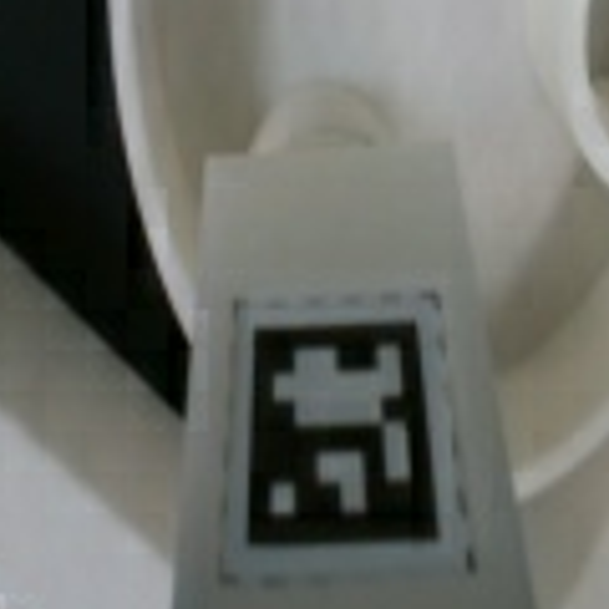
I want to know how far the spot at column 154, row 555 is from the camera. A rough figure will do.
14 centimetres.
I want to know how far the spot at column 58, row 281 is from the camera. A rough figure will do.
16 centimetres.
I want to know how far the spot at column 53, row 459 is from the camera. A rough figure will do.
13 centimetres.
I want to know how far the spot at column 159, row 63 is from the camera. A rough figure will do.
13 centimetres.
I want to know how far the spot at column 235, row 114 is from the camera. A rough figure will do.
14 centimetres.
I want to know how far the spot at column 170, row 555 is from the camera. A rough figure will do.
14 centimetres.
